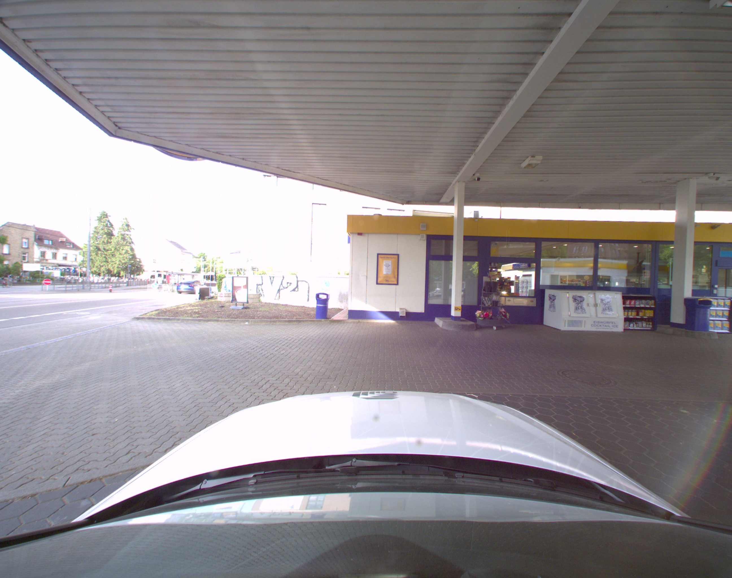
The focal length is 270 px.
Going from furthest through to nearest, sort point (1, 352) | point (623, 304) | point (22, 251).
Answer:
1. point (22, 251)
2. point (623, 304)
3. point (1, 352)

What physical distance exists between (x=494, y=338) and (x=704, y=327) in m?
7.28

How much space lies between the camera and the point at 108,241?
63199 millimetres

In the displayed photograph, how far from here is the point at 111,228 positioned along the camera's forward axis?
6429cm

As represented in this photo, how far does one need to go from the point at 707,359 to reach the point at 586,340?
6.48 feet

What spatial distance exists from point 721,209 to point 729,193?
1.59 metres

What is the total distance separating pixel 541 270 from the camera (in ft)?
32.3

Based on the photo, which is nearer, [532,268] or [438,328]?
[438,328]

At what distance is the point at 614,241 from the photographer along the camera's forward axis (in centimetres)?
912

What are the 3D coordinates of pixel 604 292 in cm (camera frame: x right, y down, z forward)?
(706, 15, 831)

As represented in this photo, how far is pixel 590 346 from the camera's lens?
252 inches

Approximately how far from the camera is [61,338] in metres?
7.86

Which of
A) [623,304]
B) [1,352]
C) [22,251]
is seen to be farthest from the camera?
[22,251]

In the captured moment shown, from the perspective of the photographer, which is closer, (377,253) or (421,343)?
(421,343)

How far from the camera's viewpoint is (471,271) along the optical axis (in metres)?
9.36

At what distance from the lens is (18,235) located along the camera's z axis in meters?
58.8

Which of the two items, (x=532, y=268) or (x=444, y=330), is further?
(x=532, y=268)

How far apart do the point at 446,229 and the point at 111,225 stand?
8603cm

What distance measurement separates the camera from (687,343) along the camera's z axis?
692 cm

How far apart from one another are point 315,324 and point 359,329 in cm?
169

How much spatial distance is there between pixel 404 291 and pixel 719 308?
9.80 metres

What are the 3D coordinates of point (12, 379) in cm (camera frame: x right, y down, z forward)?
(-596, 151, 455)

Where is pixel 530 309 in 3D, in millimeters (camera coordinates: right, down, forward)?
(5362, 743, 9239)
